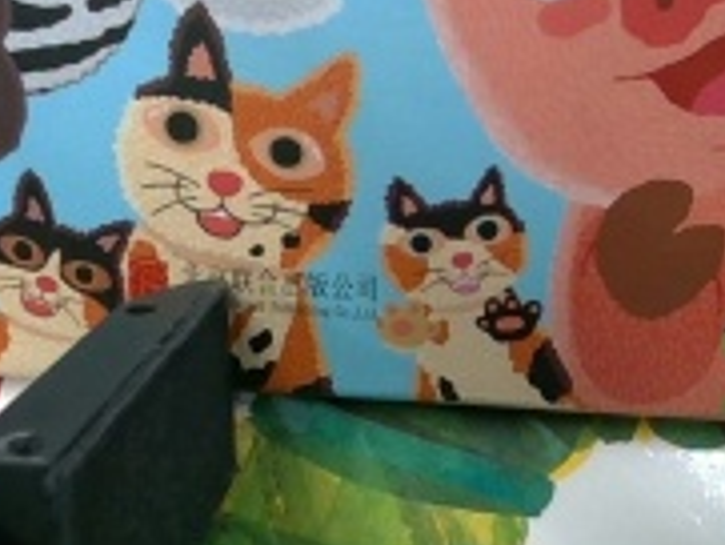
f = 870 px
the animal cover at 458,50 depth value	7 centimetres.
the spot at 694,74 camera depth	7 centimetres.
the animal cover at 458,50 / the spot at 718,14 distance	2 centimetres.
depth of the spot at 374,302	8 centimetres.
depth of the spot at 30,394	7 centimetres.
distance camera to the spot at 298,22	8 centimetres.
